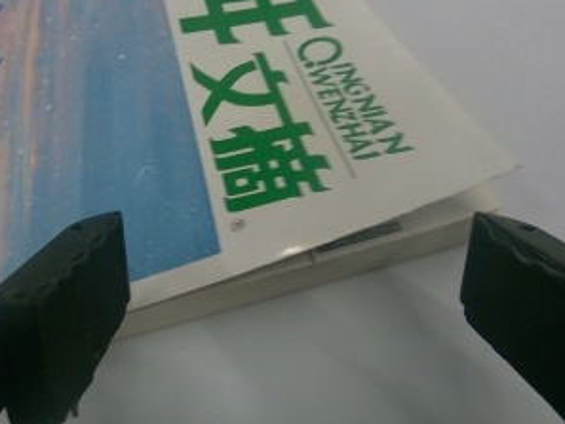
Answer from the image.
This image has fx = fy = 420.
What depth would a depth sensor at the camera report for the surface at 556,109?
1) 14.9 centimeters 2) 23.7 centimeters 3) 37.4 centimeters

1)

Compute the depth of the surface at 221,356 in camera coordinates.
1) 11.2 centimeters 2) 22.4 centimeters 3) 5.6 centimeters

1)

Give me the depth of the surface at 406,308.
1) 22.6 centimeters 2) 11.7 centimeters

2)

